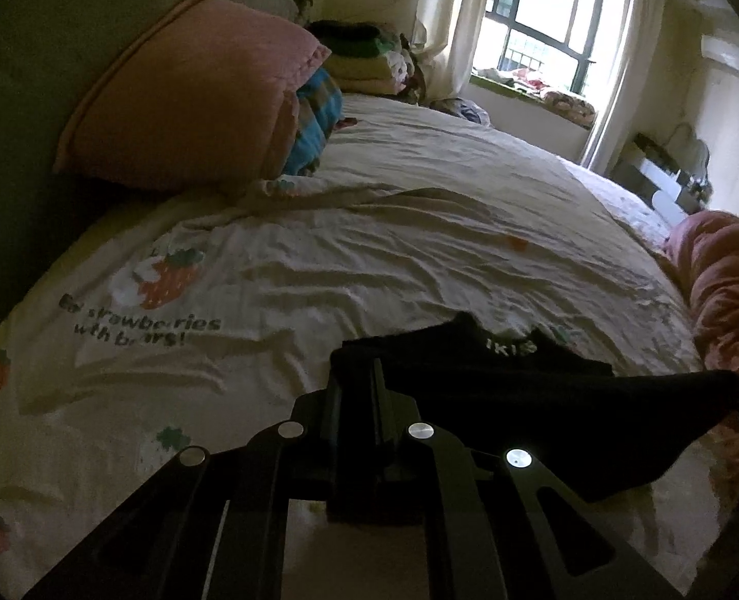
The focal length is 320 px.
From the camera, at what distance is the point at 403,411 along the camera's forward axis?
0.091 metres

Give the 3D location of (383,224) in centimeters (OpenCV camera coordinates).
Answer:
(2.3, -12.5, 51.0)

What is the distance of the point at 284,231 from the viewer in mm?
456

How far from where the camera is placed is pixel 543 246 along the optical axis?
55.3cm

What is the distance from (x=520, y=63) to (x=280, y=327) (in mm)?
3469

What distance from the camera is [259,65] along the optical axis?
426 millimetres

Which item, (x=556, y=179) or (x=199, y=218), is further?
(x=556, y=179)

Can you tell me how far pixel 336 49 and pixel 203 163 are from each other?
1.274 meters

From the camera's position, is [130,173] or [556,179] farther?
[556,179]

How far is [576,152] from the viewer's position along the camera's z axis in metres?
2.144

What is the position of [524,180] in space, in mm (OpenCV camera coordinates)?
(506, -381, 882)

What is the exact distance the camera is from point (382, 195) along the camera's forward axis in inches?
21.19

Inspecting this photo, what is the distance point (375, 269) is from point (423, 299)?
0.078 m

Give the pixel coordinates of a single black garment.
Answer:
[534, 403]

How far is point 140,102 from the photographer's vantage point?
0.336 metres

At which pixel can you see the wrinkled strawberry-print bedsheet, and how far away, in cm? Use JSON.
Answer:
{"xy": [303, 254], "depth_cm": 42.8}

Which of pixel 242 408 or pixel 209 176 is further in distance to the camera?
pixel 209 176

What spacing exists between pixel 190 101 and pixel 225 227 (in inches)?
8.97

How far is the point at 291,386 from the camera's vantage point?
30.0 centimetres
